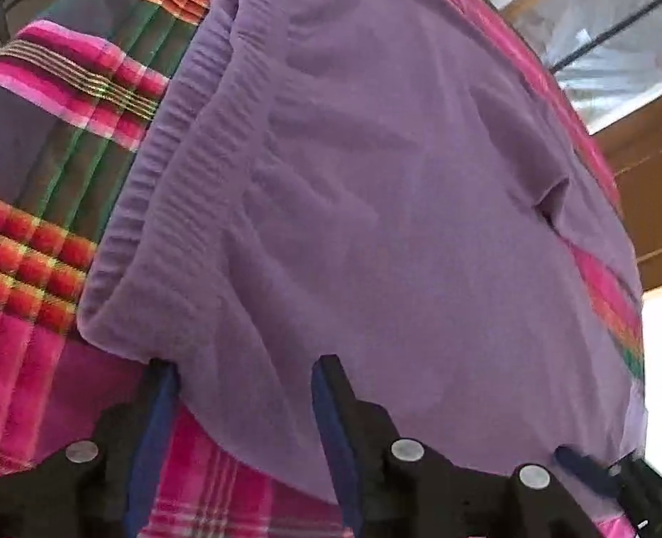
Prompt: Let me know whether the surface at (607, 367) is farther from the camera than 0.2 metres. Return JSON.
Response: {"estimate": true}

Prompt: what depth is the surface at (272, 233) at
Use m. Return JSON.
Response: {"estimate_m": 0.152}

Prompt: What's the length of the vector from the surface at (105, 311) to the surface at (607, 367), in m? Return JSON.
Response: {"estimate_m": 0.432}

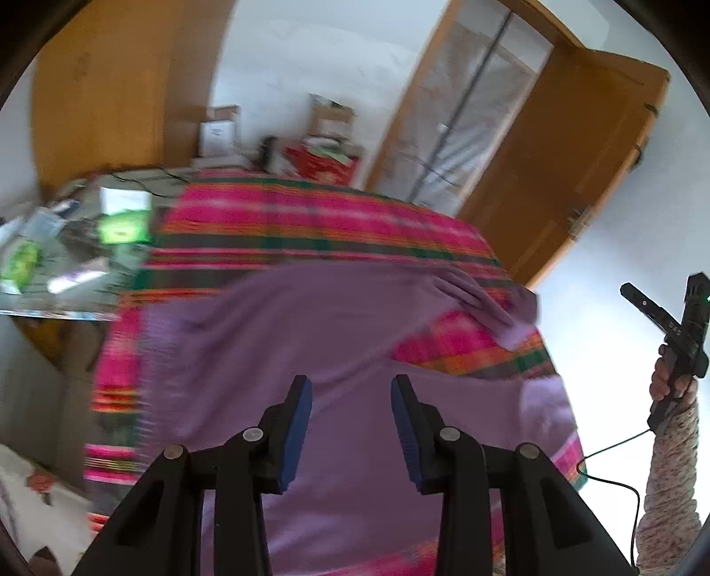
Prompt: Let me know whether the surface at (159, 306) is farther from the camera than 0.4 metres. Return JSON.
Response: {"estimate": false}

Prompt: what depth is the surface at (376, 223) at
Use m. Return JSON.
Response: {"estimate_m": 0.537}

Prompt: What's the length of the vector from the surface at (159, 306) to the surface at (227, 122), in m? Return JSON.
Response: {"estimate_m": 1.189}

